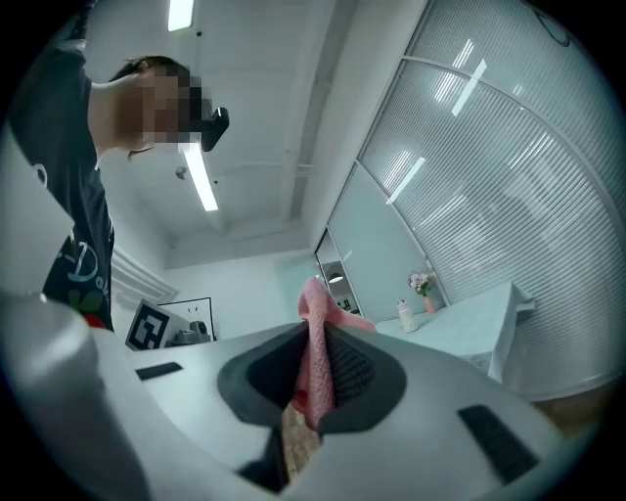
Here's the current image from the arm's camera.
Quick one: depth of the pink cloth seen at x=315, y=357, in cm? 8.6
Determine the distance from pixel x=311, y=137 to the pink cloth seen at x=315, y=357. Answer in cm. 282.1
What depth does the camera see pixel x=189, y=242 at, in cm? 271.8
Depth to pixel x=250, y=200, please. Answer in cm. 278.0
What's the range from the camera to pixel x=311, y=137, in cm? 213.7
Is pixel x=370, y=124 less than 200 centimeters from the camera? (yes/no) yes
